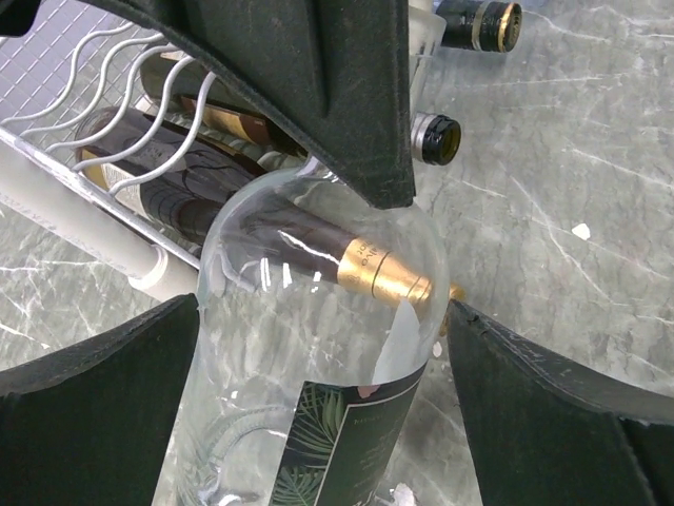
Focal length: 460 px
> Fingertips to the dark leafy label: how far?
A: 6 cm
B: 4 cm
B
